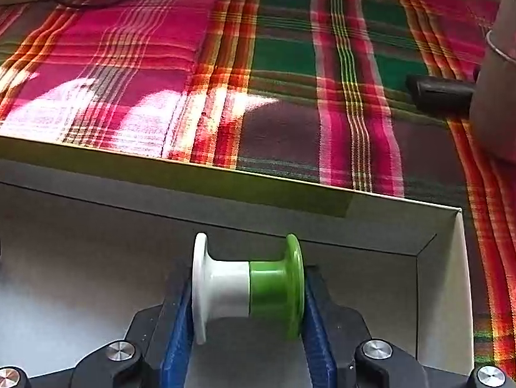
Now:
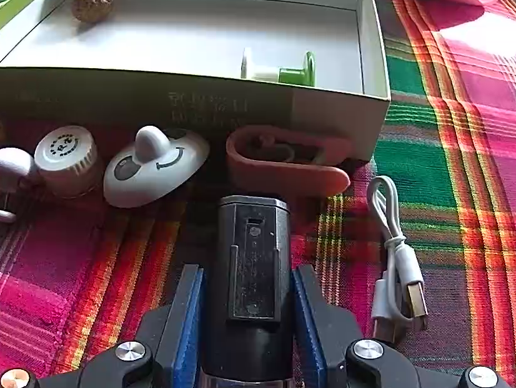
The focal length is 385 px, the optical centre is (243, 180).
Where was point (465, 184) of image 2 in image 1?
out of view
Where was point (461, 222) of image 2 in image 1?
out of view
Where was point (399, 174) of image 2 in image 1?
out of view
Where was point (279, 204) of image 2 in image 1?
out of view
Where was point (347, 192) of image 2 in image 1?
out of view
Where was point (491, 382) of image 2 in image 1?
on the gripper
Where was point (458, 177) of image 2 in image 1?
out of view
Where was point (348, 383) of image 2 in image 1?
on the gripper
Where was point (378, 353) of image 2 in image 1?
on the gripper
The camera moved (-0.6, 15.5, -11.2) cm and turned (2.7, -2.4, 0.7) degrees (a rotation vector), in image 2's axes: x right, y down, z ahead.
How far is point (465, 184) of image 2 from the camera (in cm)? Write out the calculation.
Same point in image 1: out of view, so can't triangulate
Depth by eye ≈ 15.4 cm
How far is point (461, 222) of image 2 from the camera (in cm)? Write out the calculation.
Same point in image 1: out of view, so can't triangulate
Depth by eye ≈ 14.2 cm
